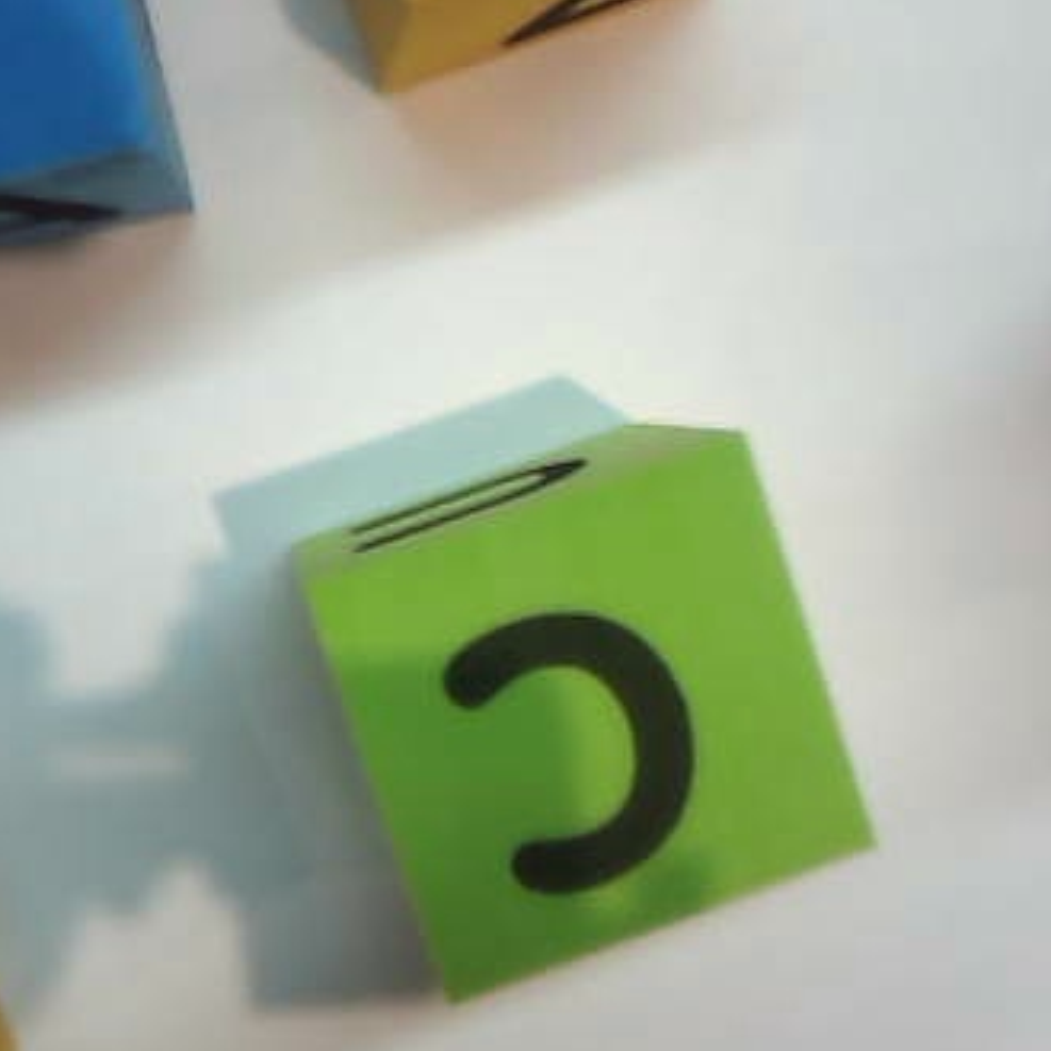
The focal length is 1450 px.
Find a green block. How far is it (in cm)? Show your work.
Pixel: (567, 646)
Endpoints: (367, 774), (804, 619)
Apparent size = sqrt((804 - 367)^2 + (774 - 619)^2) = 464 px
Physical size ≈ 5.1 cm
Distance from the camera = focal length * physical size / apparent size = 1450 * 5.1 / 464 = 15.9 cm
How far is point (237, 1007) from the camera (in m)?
0.207
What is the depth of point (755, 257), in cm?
20.7
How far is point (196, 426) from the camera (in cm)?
19.9
